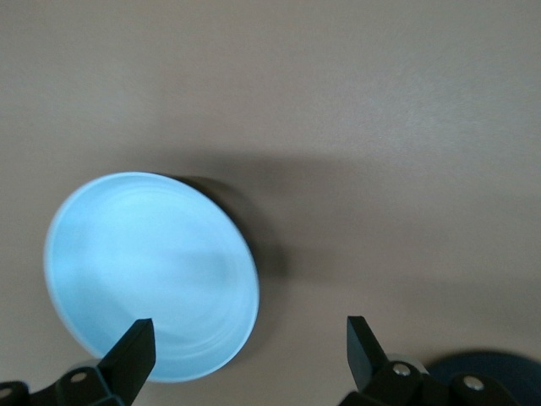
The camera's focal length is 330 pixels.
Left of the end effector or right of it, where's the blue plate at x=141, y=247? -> left
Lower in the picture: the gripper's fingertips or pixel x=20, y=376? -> pixel x=20, y=376
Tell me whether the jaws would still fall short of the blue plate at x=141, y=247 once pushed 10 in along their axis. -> no
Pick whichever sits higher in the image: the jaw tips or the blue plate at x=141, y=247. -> the blue plate at x=141, y=247
